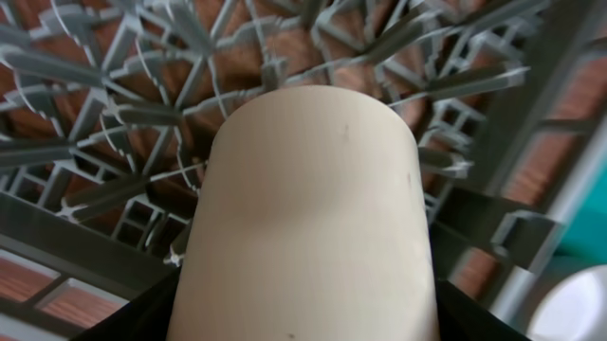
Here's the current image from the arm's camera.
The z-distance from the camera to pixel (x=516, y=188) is 261 mm.
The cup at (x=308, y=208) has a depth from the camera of 67 mm.
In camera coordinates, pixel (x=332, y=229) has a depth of 65 mm.
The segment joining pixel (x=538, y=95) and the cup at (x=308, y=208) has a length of 206 mm.
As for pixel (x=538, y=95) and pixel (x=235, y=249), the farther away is pixel (x=538, y=95).
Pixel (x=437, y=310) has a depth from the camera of 72 mm.
